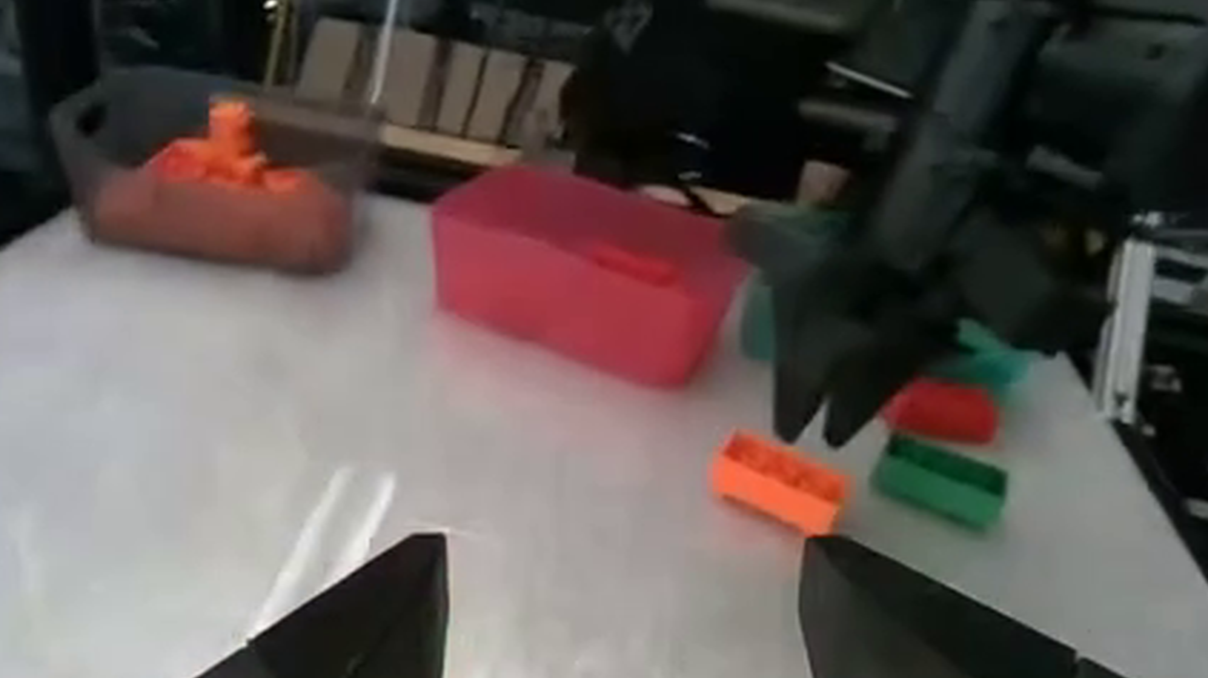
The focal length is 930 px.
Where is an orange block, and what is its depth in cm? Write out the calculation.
Position in the image: (765, 479)
Endpoints: (717, 455), (839, 510)
Size in the image = √((839 − 717)² + (510 − 455)²) = 134 px
Actual size ≈ 6.4 cm
Distance = focal length × actual size ÷ size in the image = 930 × 6.4 ÷ 134 = 44.4 cm
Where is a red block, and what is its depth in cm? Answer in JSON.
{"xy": [943, 410], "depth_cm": 54.6}
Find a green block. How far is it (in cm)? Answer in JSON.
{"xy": [928, 479], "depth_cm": 48.1}
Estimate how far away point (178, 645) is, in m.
0.357
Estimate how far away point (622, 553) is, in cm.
43.4
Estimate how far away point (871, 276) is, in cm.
37.7
